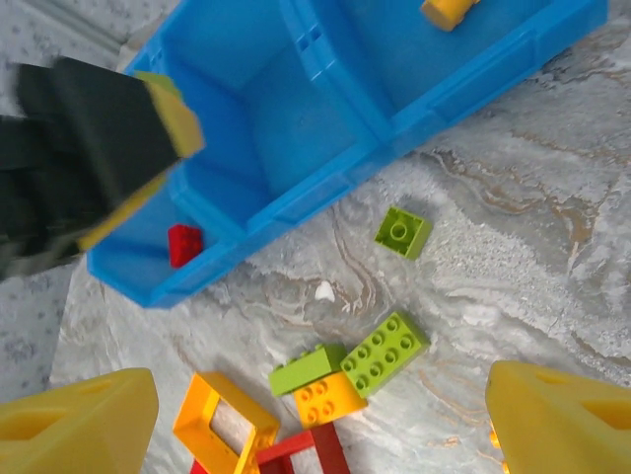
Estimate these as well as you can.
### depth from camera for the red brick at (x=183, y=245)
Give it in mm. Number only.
429

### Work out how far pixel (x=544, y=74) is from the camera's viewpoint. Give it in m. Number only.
0.27

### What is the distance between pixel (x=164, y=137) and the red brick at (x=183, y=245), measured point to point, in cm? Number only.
29

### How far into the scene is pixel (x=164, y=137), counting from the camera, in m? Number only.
0.16

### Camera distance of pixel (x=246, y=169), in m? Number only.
0.39

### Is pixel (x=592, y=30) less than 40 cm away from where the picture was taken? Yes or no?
yes

